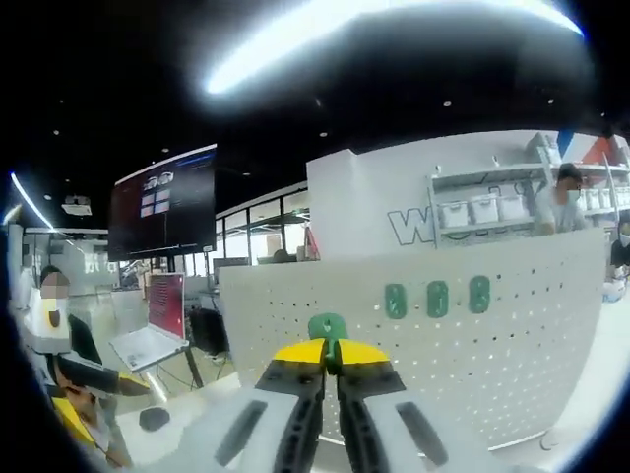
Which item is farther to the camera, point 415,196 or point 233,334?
point 415,196

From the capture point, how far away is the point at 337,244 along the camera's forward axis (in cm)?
287.6

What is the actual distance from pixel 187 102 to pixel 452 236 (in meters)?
3.40

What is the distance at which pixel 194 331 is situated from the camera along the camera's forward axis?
2191 millimetres

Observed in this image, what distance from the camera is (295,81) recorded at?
1.60 metres

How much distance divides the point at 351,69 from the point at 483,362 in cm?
222.6

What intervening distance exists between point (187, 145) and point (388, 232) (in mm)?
3077

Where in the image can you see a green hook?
(328, 326)

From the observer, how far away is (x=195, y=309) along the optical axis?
2232 mm

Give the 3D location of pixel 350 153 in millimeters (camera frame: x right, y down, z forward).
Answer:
(343, -1301, 2857)

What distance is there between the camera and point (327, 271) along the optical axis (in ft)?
0.93

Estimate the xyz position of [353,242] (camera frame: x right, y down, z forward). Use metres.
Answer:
(0.351, 0.014, 2.769)

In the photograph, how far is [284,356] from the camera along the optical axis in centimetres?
8.2

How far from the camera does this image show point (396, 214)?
8.812 ft

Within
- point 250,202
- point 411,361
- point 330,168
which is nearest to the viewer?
point 411,361

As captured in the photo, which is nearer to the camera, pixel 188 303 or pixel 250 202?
pixel 188 303

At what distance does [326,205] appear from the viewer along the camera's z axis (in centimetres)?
297.0

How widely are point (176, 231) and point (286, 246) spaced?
3.72 meters
